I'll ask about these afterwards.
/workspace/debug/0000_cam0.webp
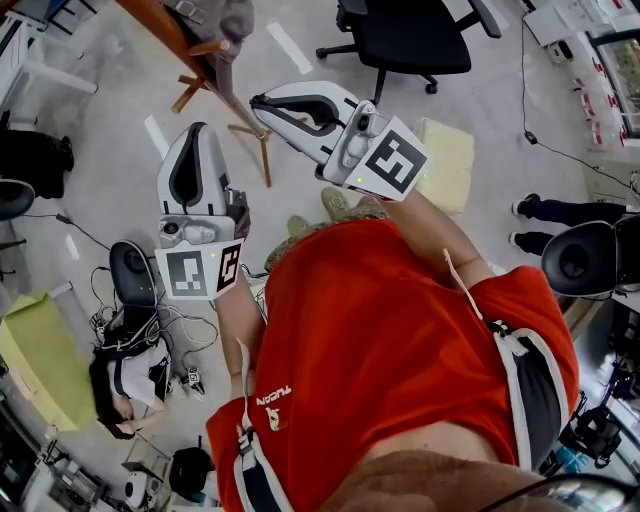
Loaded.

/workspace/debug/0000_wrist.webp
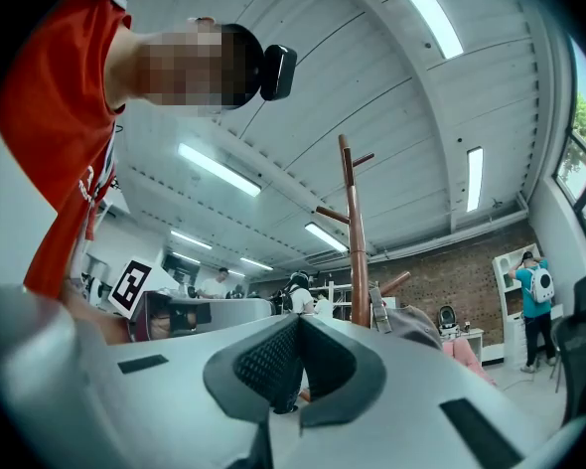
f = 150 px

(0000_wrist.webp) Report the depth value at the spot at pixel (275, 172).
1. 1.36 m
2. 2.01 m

2

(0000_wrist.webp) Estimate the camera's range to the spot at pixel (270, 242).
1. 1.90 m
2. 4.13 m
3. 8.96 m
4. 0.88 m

2

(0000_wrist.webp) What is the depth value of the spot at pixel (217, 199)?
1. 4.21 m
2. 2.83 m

2

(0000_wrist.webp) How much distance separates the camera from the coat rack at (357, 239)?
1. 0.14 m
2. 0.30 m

2

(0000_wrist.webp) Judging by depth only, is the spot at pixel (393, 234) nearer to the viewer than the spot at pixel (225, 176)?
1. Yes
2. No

2

